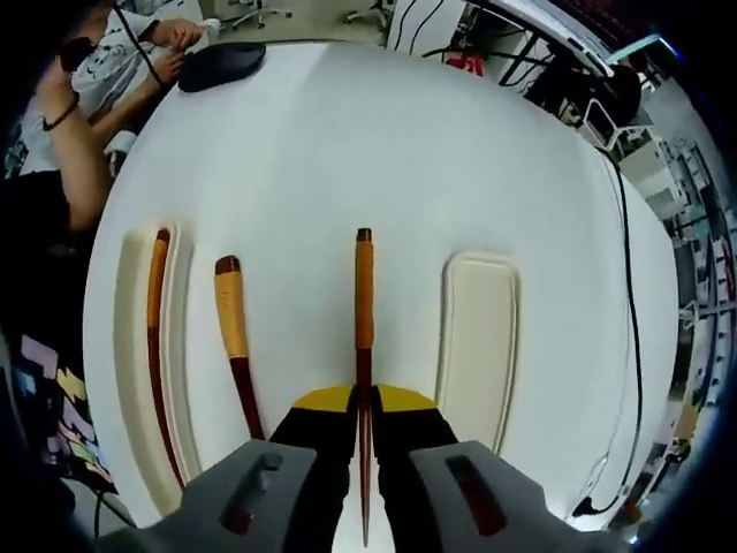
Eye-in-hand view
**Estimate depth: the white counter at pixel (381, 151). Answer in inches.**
about 5.7 in

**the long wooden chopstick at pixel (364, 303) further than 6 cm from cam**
yes

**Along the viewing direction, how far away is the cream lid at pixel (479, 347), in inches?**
about 5.1 in

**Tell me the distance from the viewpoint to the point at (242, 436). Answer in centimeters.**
about 10.7 cm

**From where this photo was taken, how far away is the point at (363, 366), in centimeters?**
about 12.0 cm

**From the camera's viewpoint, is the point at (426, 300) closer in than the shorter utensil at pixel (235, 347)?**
no

